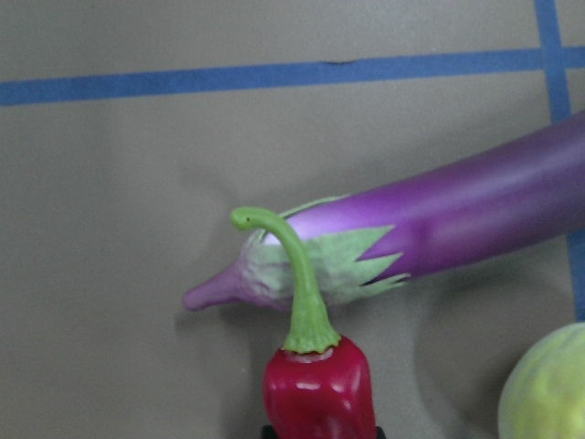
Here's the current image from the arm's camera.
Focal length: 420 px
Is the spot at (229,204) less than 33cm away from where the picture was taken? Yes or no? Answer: Yes
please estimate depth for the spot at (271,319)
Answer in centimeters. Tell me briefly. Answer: Around 17.5cm.
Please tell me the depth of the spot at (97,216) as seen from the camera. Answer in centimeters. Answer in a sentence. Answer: That's 17.4cm.
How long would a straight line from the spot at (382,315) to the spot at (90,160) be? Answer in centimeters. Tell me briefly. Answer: roughly 13.7cm
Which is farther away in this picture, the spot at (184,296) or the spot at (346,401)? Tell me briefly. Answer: Probably the spot at (184,296).
